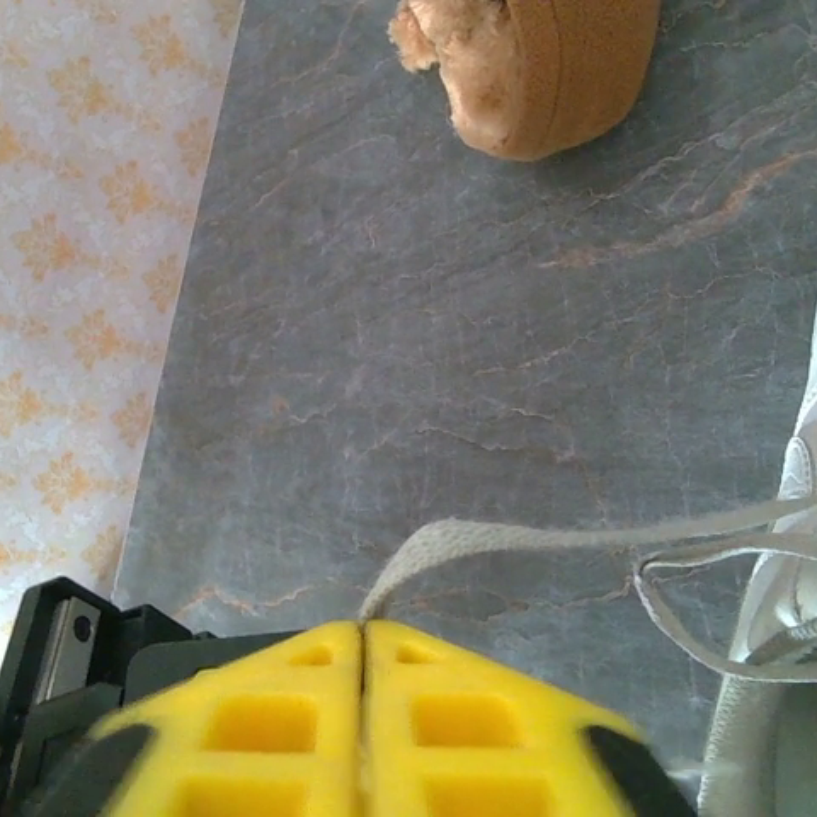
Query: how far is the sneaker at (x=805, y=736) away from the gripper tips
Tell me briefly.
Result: Around 187 mm, I'd say.
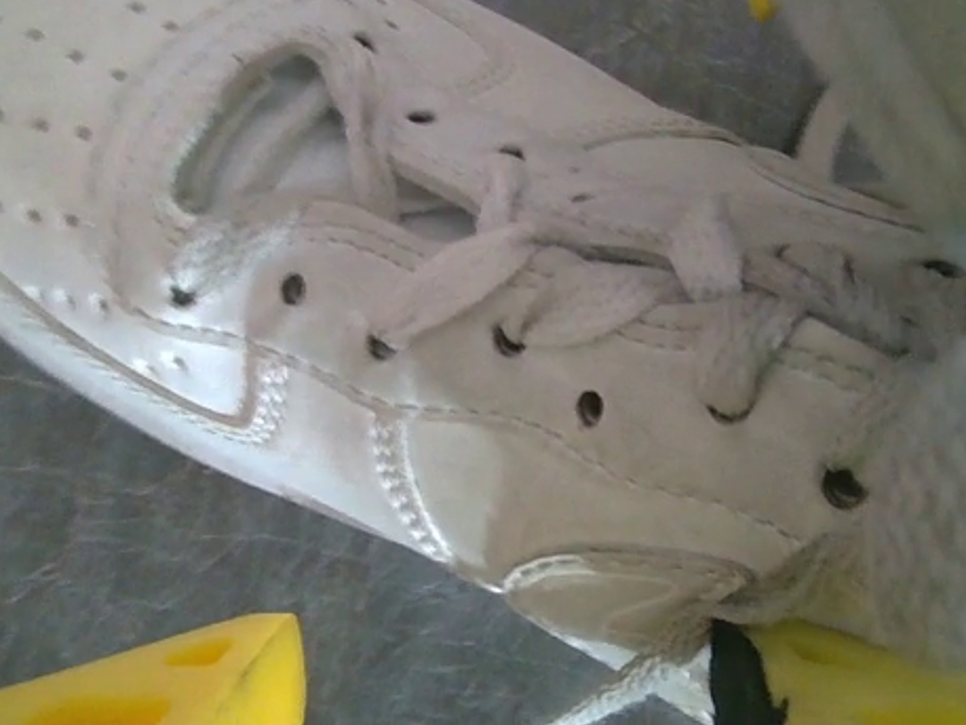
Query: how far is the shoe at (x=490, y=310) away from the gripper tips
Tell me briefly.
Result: Around 39 mm, I'd say.
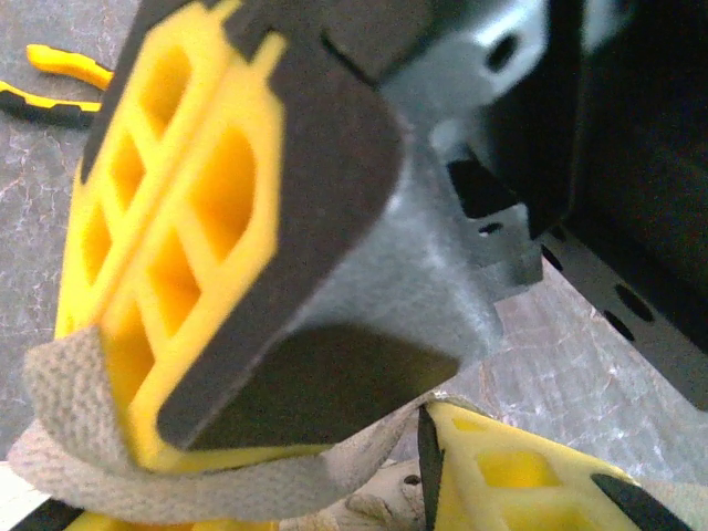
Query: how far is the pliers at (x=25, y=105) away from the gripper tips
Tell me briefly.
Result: Around 265 mm, I'd say.
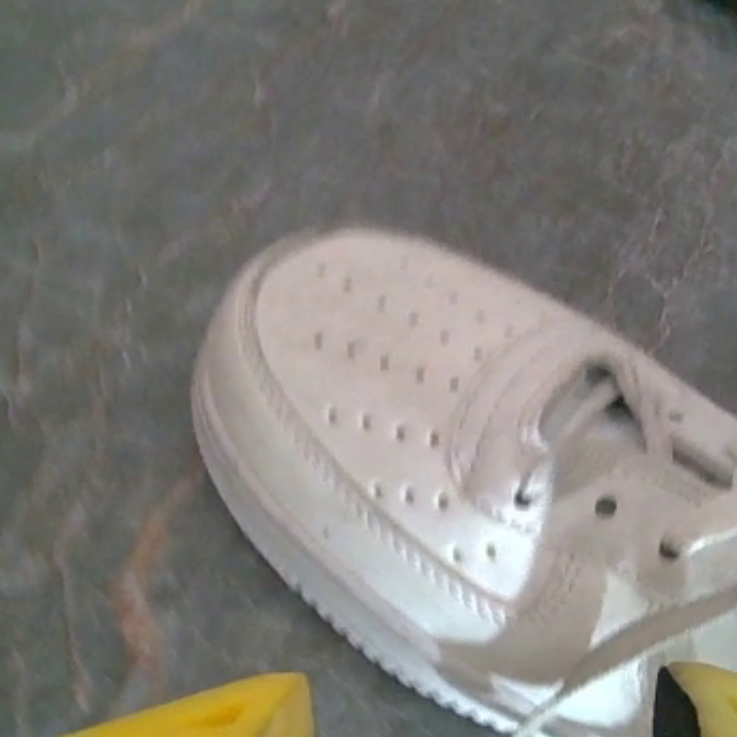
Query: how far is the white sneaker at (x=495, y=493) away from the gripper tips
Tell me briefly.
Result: Around 60 mm, I'd say.
